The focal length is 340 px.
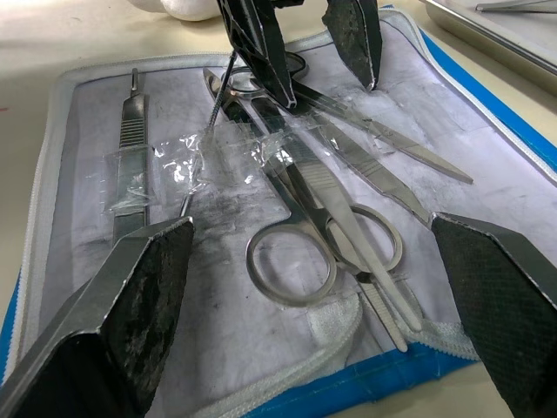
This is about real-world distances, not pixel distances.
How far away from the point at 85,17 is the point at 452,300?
0.270 m

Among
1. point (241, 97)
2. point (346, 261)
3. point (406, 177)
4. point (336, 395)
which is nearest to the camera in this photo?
point (336, 395)

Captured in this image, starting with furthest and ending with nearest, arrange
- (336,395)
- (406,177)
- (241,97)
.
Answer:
(241,97)
(406,177)
(336,395)

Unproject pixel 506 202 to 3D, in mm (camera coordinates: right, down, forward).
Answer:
(69, -1, 103)

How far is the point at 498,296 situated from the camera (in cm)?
6.7

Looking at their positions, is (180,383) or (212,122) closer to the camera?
(180,383)

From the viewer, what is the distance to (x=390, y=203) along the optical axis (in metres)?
0.107

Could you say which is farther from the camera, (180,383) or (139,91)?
(139,91)

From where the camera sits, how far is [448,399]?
74 millimetres

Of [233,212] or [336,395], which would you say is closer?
[336,395]

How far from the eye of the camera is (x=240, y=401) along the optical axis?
7.4 centimetres

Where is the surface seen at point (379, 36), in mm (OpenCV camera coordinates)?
(43, -72, 144)

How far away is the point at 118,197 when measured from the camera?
0.363 ft

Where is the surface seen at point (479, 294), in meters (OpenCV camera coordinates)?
(0.043, 0.019, 0.073)

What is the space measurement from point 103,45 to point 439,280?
0.211m

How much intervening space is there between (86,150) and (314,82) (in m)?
0.098

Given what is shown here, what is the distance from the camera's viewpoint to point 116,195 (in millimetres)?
112

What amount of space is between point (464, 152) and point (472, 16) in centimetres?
11.1

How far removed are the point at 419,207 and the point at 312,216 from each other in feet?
0.108

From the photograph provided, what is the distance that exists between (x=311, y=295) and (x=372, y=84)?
9.8 cm

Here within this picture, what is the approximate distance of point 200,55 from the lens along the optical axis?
168 mm

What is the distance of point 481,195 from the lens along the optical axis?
10.5cm

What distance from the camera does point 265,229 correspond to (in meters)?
0.102
